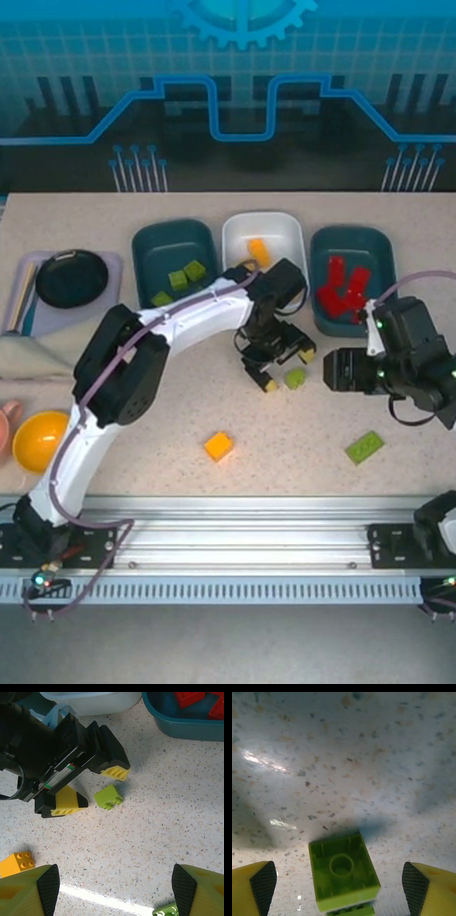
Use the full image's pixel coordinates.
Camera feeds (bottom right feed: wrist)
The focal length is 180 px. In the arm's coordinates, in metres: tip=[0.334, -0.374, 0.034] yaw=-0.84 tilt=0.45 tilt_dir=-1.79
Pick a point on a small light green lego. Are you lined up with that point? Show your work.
Small light green lego: at (343, 872)
Spot straight below the gripper: (339, 870)
Offset right in the image ≈ 0.003 m
Offset up in the image ≈ -0.009 m
Image right, in the arm's axes = (cos(yaw), sin(yaw)) = (cos(-0.84), sin(-0.84)) = (0.667, -0.745)
Image up, in the arm's axes = (-sin(yaw), cos(yaw)) = (0.745, 0.667)
Move = offset right × image right + offset up × image up = 0.003 × (0.667, -0.745) + (-0.009) × (0.745, 0.667) = (-0.005, -0.008) m
Target = tip + move = (0.334, -0.374) + (-0.005, -0.008) = (0.329, -0.382) m
Distance to move = √((-0.005)² + (-0.008)²) = 0.009 m
Lined up (within 0.02 m)? 0.009 < 0.02, so yes
